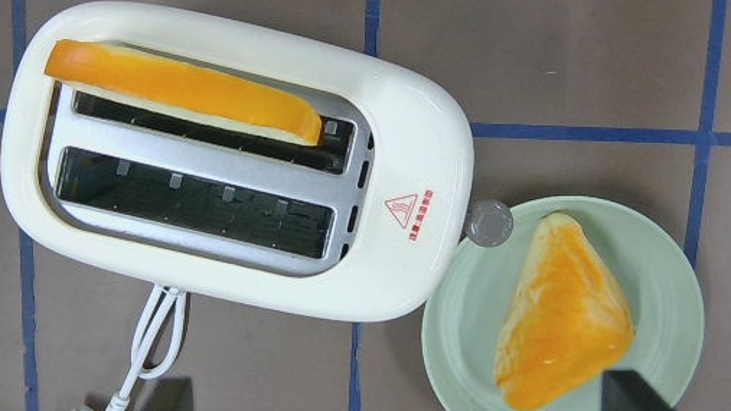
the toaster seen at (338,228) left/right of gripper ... left
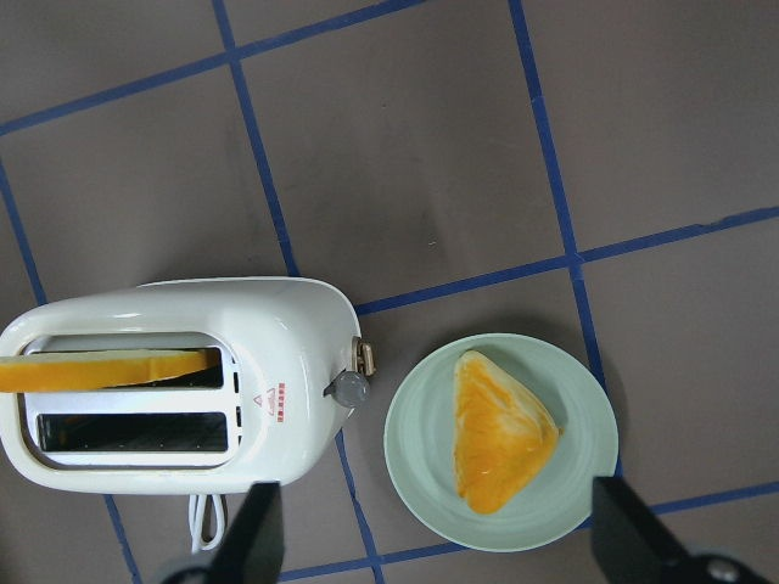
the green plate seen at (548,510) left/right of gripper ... right
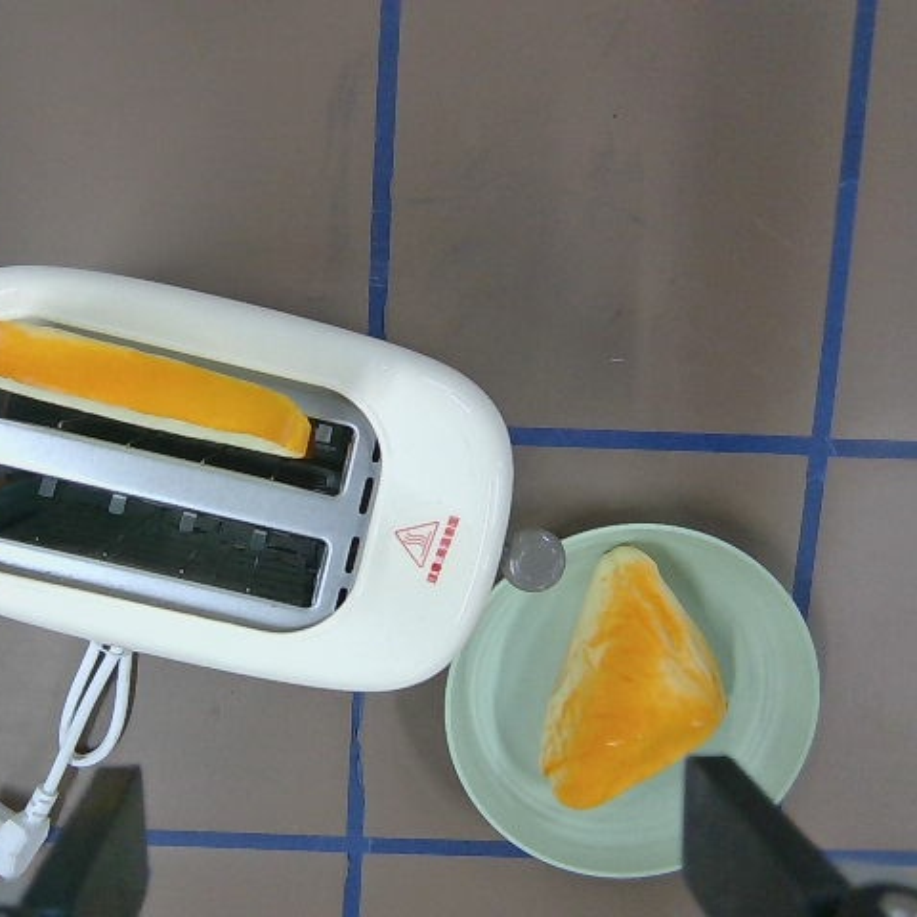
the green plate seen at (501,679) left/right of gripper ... right
